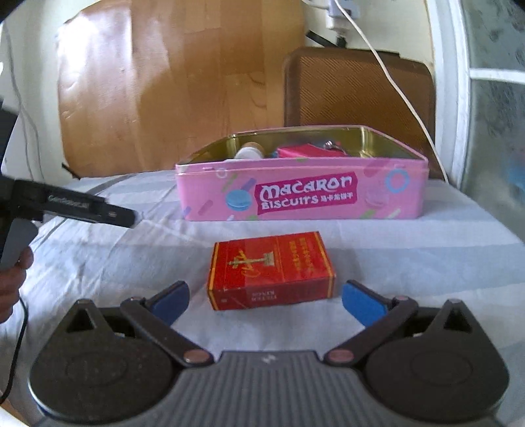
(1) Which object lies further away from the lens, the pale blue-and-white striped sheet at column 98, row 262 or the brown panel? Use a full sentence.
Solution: Comparing how far the pale blue-and-white striped sheet and the brown panel are from the camera, the farther is the brown panel.
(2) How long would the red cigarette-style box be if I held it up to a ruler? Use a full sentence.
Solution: At its longest, the red cigarette-style box measures roughly 8.6 centimeters.
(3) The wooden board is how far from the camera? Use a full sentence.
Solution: The picture puts the wooden board at a depth of 47.0 centimeters.
